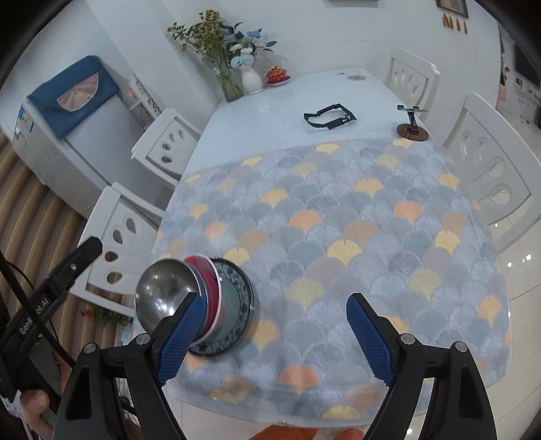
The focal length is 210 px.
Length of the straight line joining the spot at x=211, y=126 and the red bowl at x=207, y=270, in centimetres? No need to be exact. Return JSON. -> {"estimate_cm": 74}
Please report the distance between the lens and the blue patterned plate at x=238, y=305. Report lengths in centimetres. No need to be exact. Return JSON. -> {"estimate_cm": 32}
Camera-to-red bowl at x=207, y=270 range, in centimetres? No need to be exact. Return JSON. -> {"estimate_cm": 28}
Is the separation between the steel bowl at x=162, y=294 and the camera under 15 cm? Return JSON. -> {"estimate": false}
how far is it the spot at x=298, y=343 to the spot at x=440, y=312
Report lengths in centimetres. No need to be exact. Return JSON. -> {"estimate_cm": 23}
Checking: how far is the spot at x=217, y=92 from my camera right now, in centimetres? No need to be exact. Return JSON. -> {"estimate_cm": 87}
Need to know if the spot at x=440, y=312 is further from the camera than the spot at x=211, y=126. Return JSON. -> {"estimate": false}
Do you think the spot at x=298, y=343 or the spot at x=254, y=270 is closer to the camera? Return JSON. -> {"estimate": "spot at x=298, y=343"}
